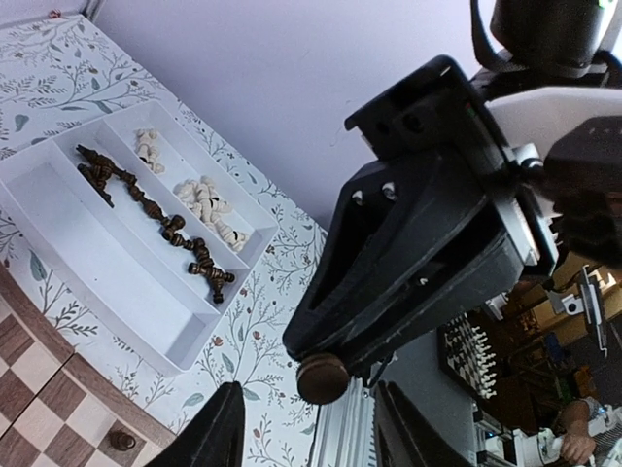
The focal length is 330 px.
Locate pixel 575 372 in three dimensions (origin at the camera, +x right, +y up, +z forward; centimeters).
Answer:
(250.0, -133.7, 219.4)

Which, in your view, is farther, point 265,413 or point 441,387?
point 441,387

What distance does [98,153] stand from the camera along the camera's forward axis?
342 mm

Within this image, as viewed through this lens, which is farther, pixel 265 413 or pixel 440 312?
pixel 265 413

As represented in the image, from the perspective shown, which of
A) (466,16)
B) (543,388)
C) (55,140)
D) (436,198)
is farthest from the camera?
(543,388)

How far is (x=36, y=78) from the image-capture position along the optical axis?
0.310m

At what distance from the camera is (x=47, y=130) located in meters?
0.297

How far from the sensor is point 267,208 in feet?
1.758

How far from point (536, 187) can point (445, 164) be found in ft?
0.106

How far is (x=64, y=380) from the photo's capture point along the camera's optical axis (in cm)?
18.4

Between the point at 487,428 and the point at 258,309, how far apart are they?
709 mm

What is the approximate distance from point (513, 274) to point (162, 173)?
41.1 centimetres

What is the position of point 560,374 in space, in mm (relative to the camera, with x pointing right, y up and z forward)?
(2393, -1376, 2308)

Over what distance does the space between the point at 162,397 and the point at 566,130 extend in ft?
1.094

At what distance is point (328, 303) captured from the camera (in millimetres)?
100

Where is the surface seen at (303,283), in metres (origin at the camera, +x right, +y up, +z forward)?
(-0.007, -0.082, 0.494)

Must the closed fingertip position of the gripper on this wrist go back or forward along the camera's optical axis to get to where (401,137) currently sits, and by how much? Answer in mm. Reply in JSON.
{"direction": "forward", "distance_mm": 24}

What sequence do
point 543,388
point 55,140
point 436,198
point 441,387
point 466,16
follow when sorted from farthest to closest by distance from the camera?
point 543,388 > point 441,387 > point 466,16 > point 55,140 > point 436,198

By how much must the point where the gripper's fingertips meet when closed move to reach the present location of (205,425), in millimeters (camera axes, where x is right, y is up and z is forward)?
(-25, 5, -27)

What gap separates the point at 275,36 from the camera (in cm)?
48.9

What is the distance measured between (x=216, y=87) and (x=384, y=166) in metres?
0.525

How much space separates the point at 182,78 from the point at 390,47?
37.7 centimetres

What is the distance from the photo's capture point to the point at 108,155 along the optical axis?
1.156 feet

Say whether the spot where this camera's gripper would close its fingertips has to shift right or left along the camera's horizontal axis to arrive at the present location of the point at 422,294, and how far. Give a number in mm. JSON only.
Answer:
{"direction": "right", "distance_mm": 35}

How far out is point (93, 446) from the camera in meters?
0.171

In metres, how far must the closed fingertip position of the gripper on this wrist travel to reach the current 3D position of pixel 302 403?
0.314

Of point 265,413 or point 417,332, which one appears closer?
point 417,332
